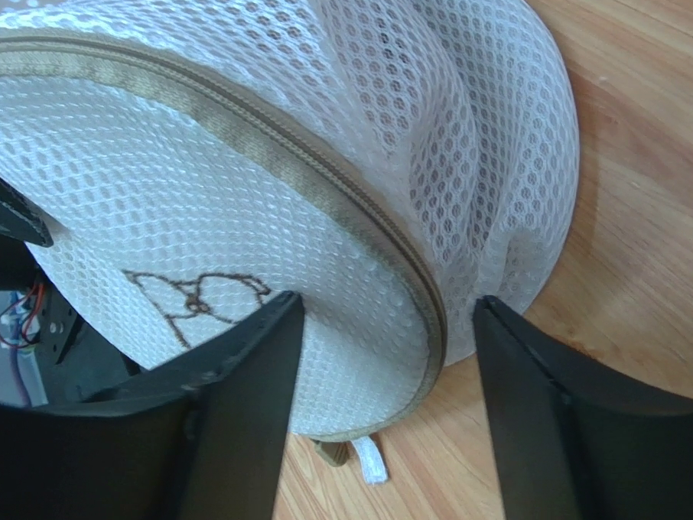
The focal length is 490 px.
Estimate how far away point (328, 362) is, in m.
0.156
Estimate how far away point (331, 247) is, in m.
0.119
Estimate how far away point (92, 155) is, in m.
0.127
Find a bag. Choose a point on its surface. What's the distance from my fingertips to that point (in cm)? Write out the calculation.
Where the fingertips would meet: at (387, 308), depth ≈ 14.9 cm
Bag: at (268, 135), depth ≈ 10.4 cm
Forward = object depth - fingertip depth = 10.4 - 14.9 = -4.5 cm
Right of the fingertips ≈ -2.5 cm
Down from the fingertips ≈ -4.1 cm
Distance = √(forward² + right² + down²) = √((-4.5)² + (-2.5)² + (-4.1)²) = 6.6 cm
